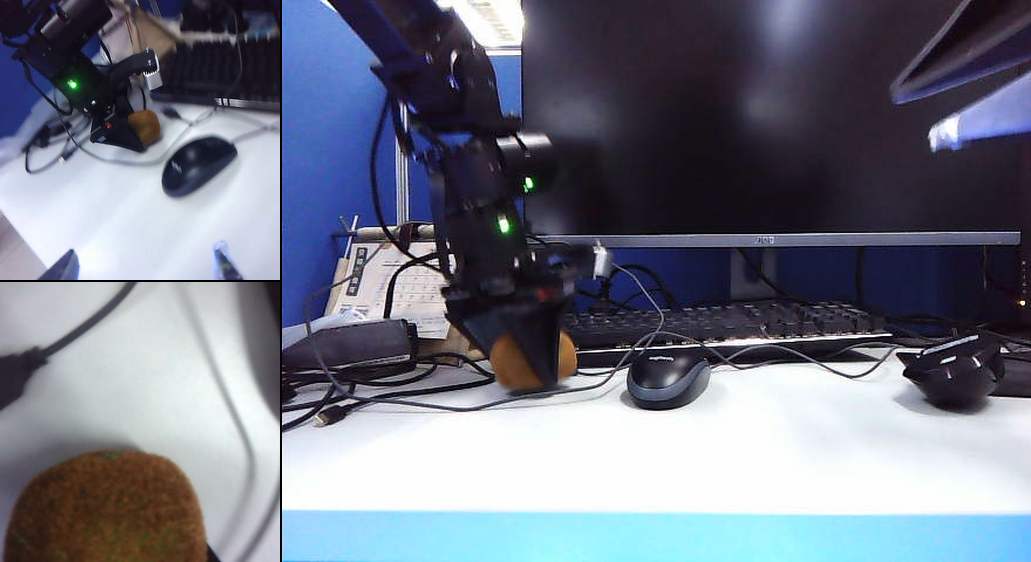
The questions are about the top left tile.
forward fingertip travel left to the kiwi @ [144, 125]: 30 cm.
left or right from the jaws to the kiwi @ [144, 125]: Left.
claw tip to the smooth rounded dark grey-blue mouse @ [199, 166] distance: 25 cm.
